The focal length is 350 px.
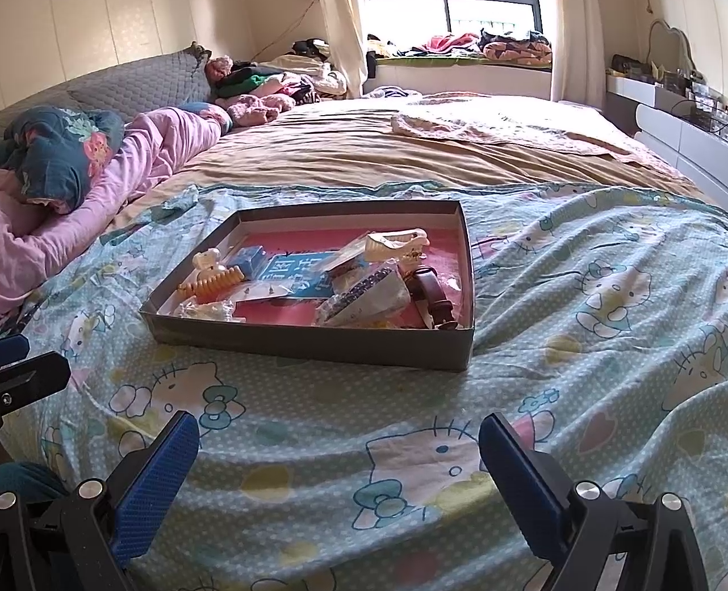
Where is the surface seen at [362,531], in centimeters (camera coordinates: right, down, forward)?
(0.1, 12.7, 15.8)

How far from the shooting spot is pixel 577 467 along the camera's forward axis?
0.526 feet

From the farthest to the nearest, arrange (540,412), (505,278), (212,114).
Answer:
(212,114) → (505,278) → (540,412)

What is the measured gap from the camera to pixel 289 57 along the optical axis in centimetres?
213.3

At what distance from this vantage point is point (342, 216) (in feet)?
1.442

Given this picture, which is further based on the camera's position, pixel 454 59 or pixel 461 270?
pixel 454 59

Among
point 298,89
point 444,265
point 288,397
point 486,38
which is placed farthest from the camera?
point 486,38

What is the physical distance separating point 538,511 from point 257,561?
16.2cm

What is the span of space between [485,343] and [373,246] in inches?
5.47

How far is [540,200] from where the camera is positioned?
1.509 feet

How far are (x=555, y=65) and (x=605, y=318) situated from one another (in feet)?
8.945

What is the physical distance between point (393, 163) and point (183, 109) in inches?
39.59

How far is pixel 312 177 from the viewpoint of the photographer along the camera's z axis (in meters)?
0.660

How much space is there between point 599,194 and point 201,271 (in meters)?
0.568

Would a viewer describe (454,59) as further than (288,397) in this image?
Yes

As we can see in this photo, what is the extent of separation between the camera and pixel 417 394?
0.232 meters

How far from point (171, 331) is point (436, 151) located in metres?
0.640

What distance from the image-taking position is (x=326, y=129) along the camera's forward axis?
3.460ft

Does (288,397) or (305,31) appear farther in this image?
(305,31)

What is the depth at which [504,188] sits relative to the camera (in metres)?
0.500

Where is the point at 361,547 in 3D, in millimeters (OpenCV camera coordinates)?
(1, 127, 143)

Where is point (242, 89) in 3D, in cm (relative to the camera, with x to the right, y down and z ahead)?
(-72.4, -129.8, 180.3)

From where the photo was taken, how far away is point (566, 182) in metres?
0.525
